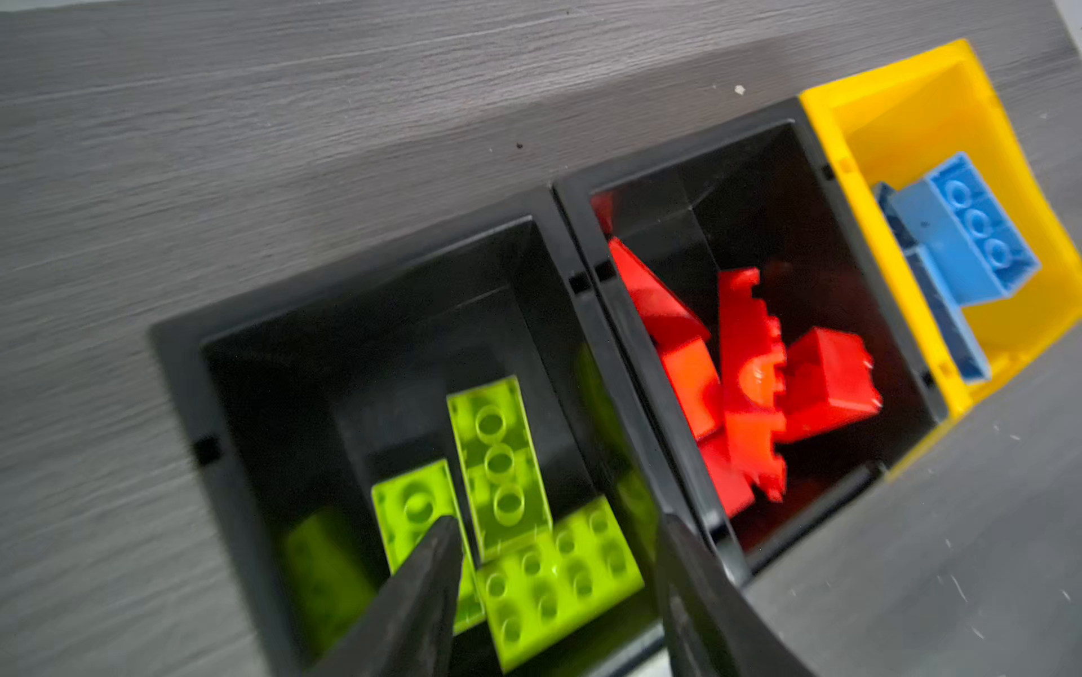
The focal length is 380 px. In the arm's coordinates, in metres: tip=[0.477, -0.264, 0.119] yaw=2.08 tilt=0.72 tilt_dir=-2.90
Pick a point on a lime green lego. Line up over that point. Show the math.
Lime green lego: at (505, 489)
Where the gripper would land: (517, 491)
Error right in the picture ≈ -0.005 m
Error up in the picture ≈ 0.001 m
Picture right, in the arm's axes = (cos(yaw), sin(yaw)) = (cos(2.08), sin(2.08)) = (-0.487, 0.873)
Picture up, in the arm's axes = (-sin(yaw), cos(yaw)) = (-0.873, -0.487)
Move = error right * picture right + error up * picture up = -0.005 * (-0.487, 0.873) + 0.001 * (-0.873, -0.487) = (0.002, -0.005) m
New position = tip + move = (0.477, -0.264) + (0.002, -0.005) = (0.479, -0.269) m
Length of the move = sqrt(0.002^2 + (-0.005)^2) = 0.005 m
Lined up to begin with (within 0.02 m)? 0.005 < 0.02, so yes
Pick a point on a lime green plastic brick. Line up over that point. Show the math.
Lime green plastic brick: at (554, 584)
Where the gripper would land: (517, 491)
Error right in the picture ≈ 0.015 m
Error up in the picture ≈ -0.034 m
Picture right, in the arm's axes = (cos(yaw), sin(yaw)) = (cos(2.08), sin(2.08)) = (-0.487, 0.873)
Picture up, in the arm's axes = (-sin(yaw), cos(yaw)) = (-0.873, -0.487)
Move = error right * picture right + error up * picture up = 0.015 * (-0.487, 0.873) + (-0.034) * (-0.873, -0.487) = (0.022, 0.030) m
New position = tip + move = (0.477, -0.264) + (0.022, 0.030) = (0.499, -0.234) m
Length of the move = sqrt(0.022^2 + 0.030^2) = 0.037 m
Lined up to begin with (within 0.02 m)? 0.037 >= 0.02, so no
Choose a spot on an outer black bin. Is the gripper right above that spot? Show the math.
Outer black bin: at (730, 198)
Where the gripper would land: (517, 491)
Error right in the picture ≈ 0.108 m
Error up in the picture ≈ 0.131 m
Picture right, in the arm's axes = (cos(yaw), sin(yaw)) = (cos(2.08), sin(2.08)) = (-0.487, 0.873)
Picture up, in the arm's axes = (-sin(yaw), cos(yaw)) = (-0.873, -0.487)
Move = error right * picture right + error up * picture up = 0.108 * (-0.487, 0.873) + 0.131 * (-0.873, -0.487) = (-0.167, 0.030) m
New position = tip + move = (0.477, -0.264) + (-0.167, 0.030) = (0.310, -0.234) m
Length of the move = sqrt((-0.167)^2 + 0.030^2) = 0.170 m
Lined up (within 0.02 m)? 0.170 >= 0.02, so no
